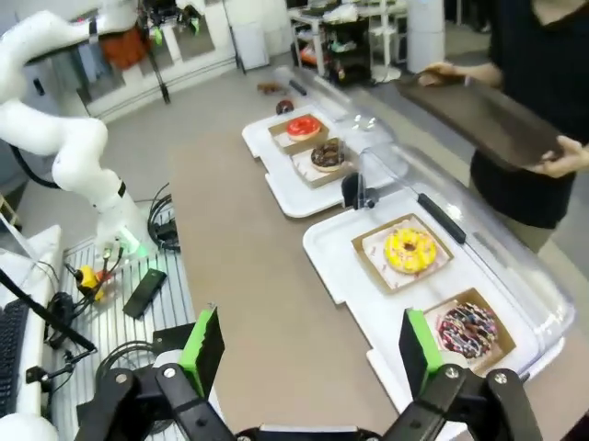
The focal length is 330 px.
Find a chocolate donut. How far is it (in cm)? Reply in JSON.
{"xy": [328, 158], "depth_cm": 79.0}
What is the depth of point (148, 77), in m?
3.68
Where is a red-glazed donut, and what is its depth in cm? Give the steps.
Position in the image: (304, 128)
Opposite edges: (288, 134), (318, 122)
Size in the image = sqrt((318 - 288)^2 + (134 - 122)^2) = 32 px
Physical size ≈ 9.1 cm
Distance from the camera = focal length * physical size / size in the image = 330 * 9.1 / 32 = 93.8 cm
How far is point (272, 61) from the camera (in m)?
4.02
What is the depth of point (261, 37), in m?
3.70
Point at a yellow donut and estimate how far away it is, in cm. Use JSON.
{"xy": [409, 248], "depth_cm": 58.1}
